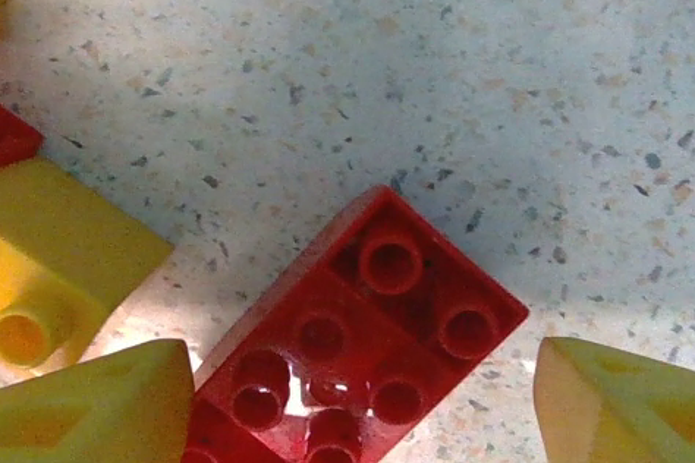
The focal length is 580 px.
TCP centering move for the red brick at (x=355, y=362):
left by 0.1 cm, up by 0.4 cm
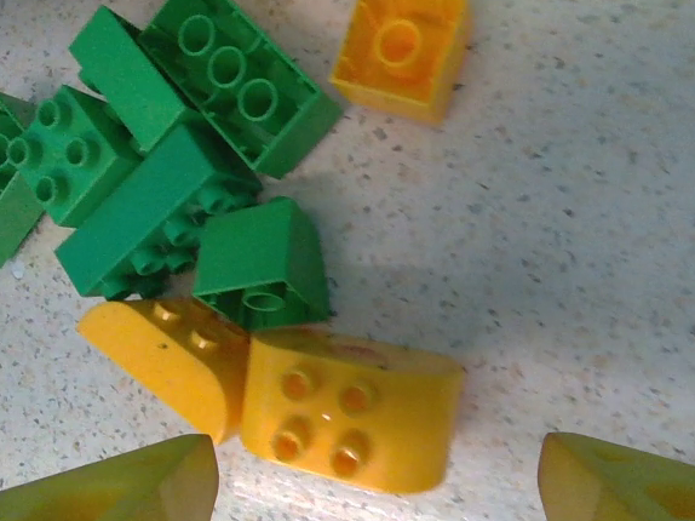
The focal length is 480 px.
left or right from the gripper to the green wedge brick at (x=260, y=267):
left
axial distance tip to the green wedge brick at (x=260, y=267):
5.7 cm
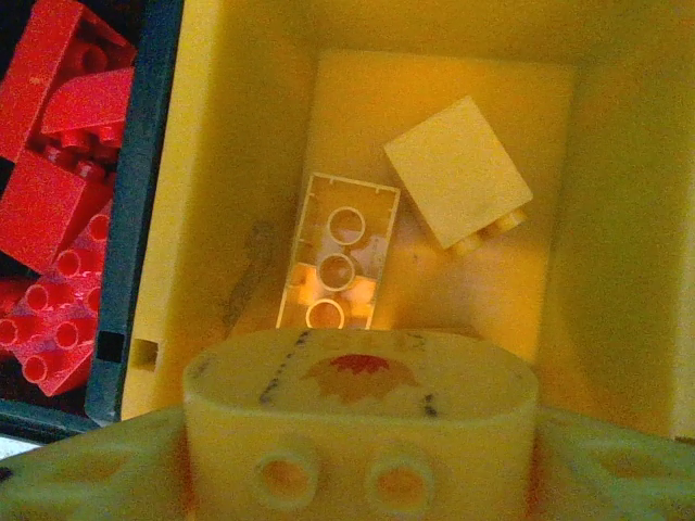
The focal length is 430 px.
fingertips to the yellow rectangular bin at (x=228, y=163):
7.1 cm
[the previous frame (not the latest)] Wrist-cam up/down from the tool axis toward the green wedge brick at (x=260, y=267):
up
